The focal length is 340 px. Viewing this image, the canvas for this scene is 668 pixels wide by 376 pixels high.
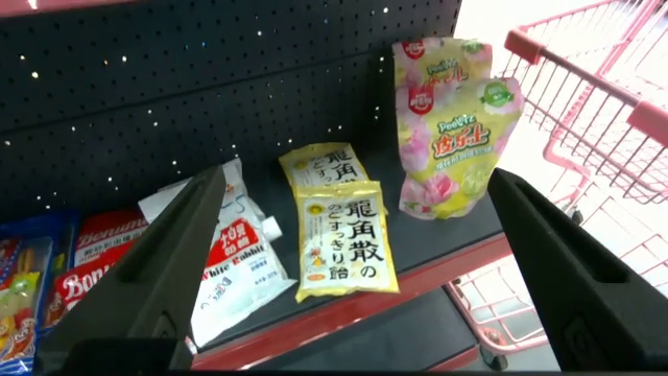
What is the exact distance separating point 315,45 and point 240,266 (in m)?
0.33

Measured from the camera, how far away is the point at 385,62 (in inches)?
22.25

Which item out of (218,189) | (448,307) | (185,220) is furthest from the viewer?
(448,307)

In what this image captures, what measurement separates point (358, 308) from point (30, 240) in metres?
0.45

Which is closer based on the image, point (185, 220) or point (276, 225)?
point (185, 220)

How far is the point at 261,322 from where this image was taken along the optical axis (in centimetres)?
42.2

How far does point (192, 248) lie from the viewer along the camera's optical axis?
99mm

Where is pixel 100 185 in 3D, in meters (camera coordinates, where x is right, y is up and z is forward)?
(-0.348, 0.015, 0.514)

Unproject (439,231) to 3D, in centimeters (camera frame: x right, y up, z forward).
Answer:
(16.0, -5.4, 51.2)

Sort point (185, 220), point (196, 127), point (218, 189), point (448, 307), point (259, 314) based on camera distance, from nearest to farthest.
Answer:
1. point (185, 220)
2. point (218, 189)
3. point (259, 314)
4. point (196, 127)
5. point (448, 307)

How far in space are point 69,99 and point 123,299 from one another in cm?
47.1

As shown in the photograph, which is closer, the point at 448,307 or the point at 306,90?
the point at 306,90

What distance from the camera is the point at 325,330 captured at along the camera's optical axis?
451mm

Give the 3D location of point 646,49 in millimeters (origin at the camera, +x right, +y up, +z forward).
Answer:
(620, 289, 675)

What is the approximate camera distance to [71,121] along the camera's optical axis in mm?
440

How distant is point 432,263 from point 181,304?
435 mm

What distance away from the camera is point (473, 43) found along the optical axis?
54.7 cm

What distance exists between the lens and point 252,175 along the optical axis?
58.9cm

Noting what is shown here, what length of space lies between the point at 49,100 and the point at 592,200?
1.23 m

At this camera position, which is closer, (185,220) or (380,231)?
(185,220)

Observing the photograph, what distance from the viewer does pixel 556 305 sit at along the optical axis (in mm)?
91

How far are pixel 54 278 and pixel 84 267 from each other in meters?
0.06

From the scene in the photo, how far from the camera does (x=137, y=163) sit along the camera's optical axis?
1.686ft
